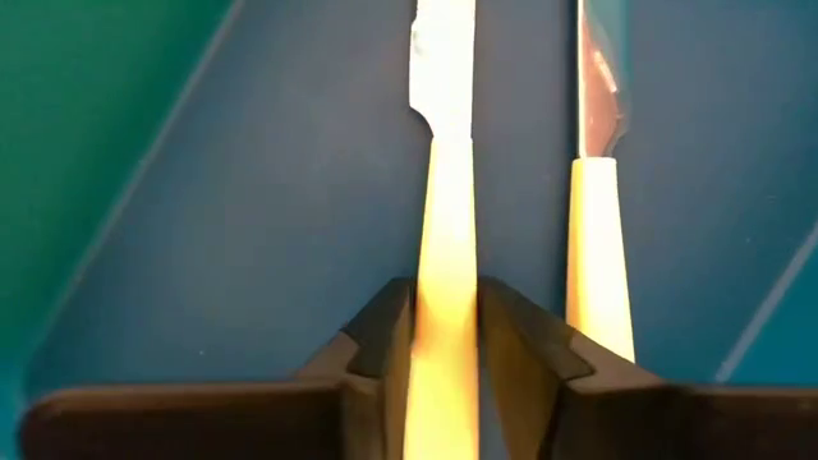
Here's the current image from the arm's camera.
The left/right gap between the gripper fingers and the yellow-handled knife near (445, 152) measures 0.2cm left.
In the gripper's camera frame, the direction toward the yellow-handled knife near (445, 152) is up.
